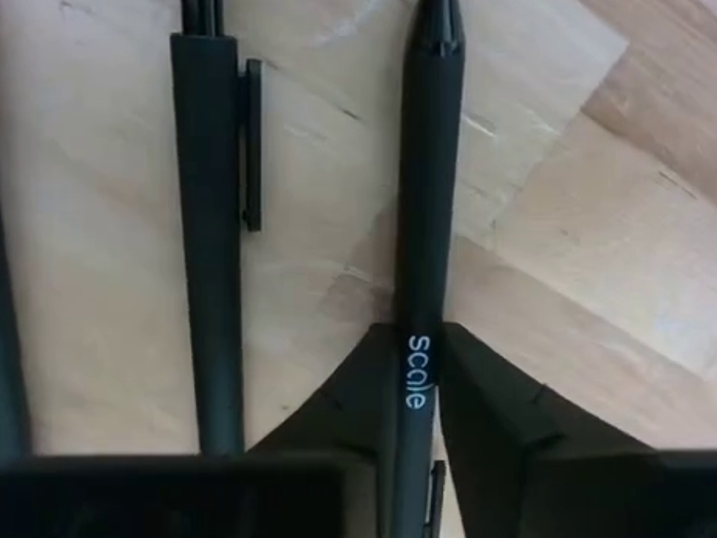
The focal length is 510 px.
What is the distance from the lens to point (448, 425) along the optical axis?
0.307ft

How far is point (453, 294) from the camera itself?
98 mm

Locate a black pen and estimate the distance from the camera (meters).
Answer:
[412,254], 0.088 meters

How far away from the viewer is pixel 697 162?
88 mm

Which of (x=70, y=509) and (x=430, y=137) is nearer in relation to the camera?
(x=70, y=509)

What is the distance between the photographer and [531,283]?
3.86 inches

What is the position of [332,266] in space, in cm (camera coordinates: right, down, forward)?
(-0.5, 0.0, 9.2)

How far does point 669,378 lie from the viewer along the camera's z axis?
4.36 inches

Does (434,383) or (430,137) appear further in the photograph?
(434,383)

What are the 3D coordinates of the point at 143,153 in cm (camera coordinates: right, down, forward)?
(-3.5, -1.9, 8.3)

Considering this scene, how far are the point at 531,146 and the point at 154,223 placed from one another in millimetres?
66

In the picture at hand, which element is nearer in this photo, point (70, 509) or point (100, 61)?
point (70, 509)

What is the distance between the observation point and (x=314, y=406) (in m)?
0.070

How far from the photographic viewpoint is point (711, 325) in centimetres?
10.5

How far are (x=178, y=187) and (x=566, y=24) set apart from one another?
0.223ft

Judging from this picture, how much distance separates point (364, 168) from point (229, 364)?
0.151ft

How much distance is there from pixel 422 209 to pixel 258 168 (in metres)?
0.027

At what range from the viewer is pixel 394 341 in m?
0.096
